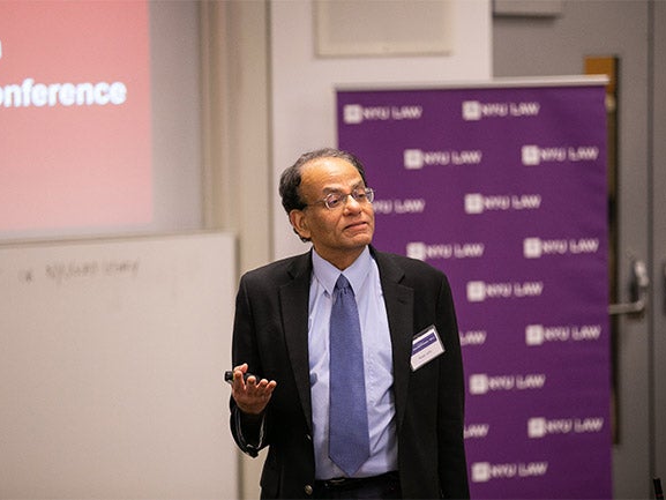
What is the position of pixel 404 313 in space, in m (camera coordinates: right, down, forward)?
(0.17, 0.15, 5.00)

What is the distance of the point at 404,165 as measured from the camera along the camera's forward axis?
825 centimetres

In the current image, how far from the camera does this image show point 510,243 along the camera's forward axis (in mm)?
8408

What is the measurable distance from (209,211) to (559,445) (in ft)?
5.75

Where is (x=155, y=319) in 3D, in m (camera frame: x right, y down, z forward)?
(-0.71, 0.28, 8.22)

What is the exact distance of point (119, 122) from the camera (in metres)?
8.41

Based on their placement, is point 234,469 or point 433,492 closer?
point 433,492

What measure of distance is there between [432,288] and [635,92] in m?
4.23

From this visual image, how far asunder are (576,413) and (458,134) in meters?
1.26

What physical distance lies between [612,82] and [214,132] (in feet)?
6.07

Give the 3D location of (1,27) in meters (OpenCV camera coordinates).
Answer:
(-1.30, -0.88, 8.08)

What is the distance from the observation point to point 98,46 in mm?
8297

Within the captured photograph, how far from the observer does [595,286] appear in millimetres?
8471

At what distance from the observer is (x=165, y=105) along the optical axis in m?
8.55

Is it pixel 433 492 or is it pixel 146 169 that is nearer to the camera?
pixel 433 492

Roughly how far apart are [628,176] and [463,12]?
3.70 ft

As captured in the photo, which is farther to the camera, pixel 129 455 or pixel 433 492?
pixel 129 455

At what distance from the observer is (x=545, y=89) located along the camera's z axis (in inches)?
330

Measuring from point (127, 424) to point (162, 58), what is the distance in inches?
60.0

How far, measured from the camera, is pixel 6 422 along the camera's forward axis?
26.1 ft

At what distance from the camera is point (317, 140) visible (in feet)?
28.0
